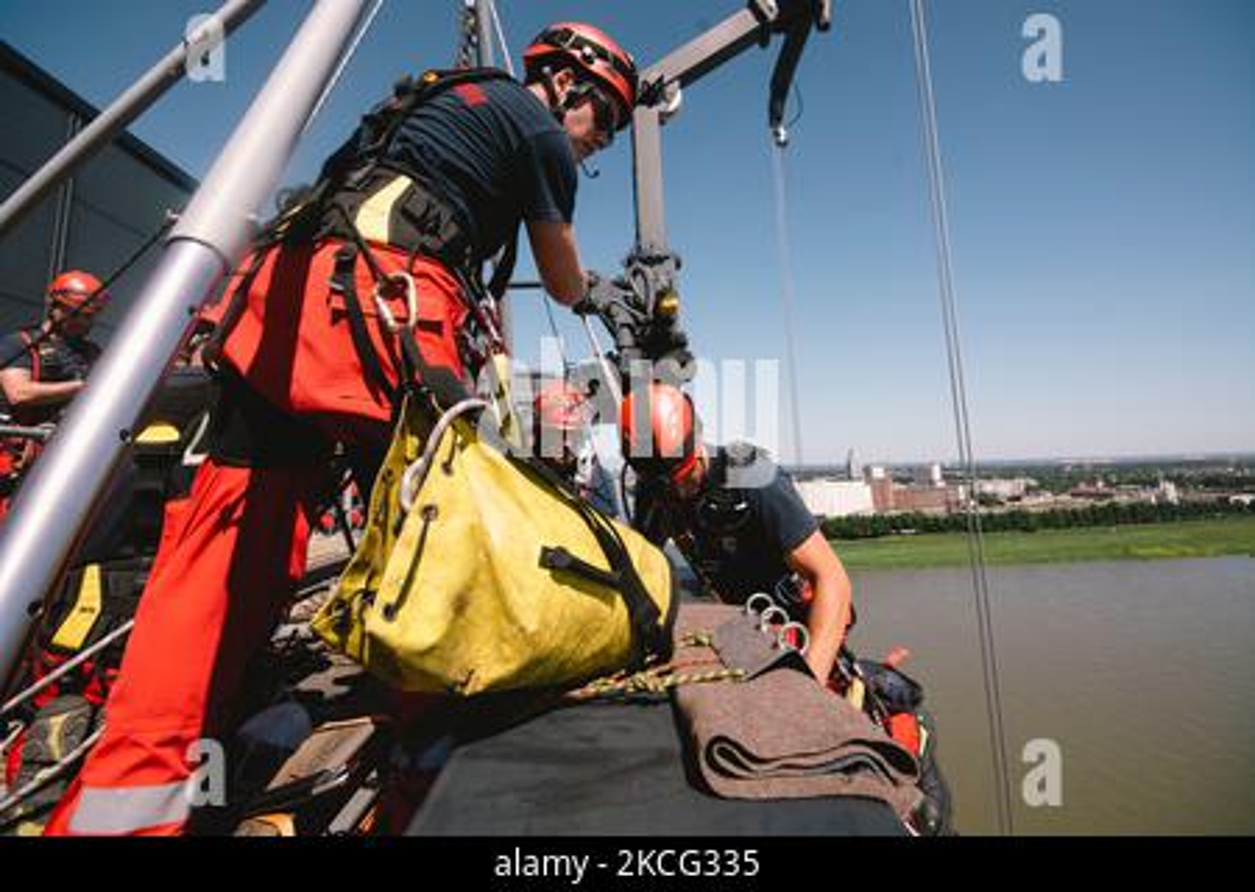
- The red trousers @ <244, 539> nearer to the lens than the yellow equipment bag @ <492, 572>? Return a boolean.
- False
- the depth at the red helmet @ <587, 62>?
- Approximately 151.4 centimeters
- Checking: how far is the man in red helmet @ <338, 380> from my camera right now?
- Approximately 103.0 centimeters
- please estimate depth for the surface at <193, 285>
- Approximately 75.7 centimeters
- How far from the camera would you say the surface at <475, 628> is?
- Approximately 91.8 centimeters
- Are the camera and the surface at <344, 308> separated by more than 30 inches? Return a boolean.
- True
